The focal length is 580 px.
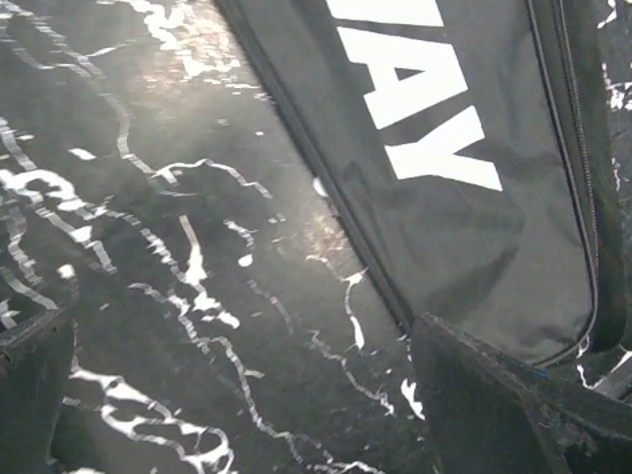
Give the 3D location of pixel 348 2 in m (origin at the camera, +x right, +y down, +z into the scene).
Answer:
(0.014, -0.107, 0.272)

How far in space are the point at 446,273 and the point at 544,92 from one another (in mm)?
98

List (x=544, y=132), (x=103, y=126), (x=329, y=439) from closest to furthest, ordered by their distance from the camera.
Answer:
(x=103, y=126)
(x=544, y=132)
(x=329, y=439)

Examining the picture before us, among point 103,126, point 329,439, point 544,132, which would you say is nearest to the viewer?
point 103,126

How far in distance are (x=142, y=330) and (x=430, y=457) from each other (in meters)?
0.180

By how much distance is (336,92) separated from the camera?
0.907 ft

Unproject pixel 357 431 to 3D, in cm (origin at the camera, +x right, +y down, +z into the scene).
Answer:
(2.3, 11.0, 32.6)

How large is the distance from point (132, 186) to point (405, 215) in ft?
0.440

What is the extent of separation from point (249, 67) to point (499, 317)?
0.177 m

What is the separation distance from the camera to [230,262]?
29.3 cm

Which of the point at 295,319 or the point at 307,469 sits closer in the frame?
the point at 295,319

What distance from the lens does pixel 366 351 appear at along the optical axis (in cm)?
31.7

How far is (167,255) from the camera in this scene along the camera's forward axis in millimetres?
287

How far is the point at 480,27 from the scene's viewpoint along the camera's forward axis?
0.285 meters

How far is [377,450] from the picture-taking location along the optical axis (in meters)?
0.331

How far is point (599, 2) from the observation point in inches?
11.74

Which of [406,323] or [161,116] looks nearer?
[161,116]

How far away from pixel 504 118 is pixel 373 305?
0.112m

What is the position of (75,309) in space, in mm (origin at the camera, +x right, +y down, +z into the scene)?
(-123, 37, 284)

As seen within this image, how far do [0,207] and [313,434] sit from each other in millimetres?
204

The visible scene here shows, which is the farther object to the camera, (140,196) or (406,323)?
(406,323)

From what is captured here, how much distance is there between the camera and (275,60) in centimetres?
26.9

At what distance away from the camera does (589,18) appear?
0.298 metres
